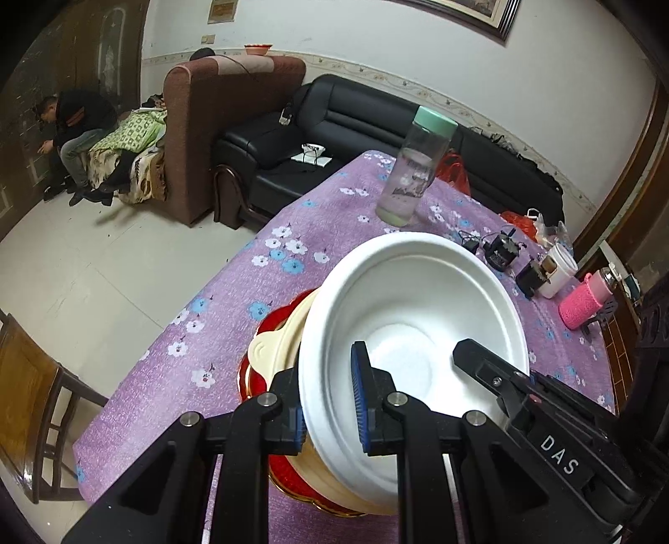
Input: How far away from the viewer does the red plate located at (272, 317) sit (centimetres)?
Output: Approx. 21.3 cm
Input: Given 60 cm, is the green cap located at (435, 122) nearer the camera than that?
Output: Yep
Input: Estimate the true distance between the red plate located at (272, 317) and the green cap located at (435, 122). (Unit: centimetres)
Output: Approx. 32.7 cm
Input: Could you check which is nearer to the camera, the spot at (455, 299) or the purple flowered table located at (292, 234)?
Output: The spot at (455, 299)
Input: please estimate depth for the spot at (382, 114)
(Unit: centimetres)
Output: Approx. 120.3 cm
